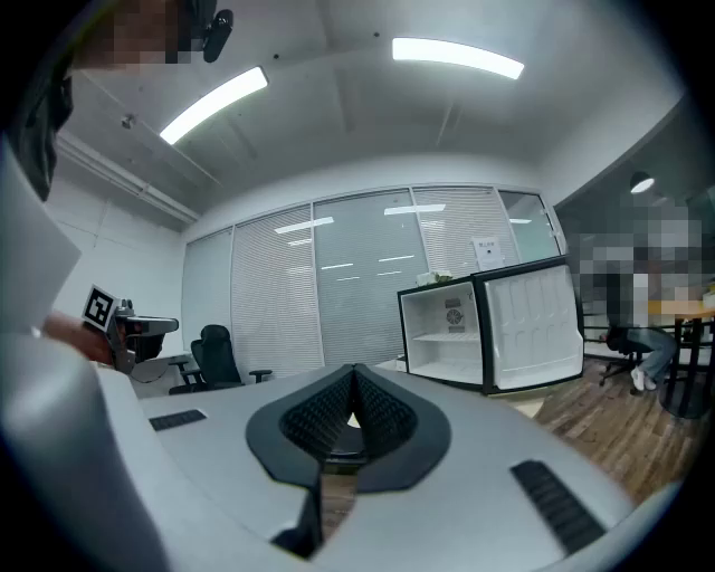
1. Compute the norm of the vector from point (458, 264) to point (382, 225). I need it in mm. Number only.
854
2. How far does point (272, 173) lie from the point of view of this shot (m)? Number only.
2.018
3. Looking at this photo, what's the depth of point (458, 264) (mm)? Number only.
1497
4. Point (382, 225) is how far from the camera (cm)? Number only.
167.0
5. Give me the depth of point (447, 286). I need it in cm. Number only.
68.0
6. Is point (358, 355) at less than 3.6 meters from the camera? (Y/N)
Y.
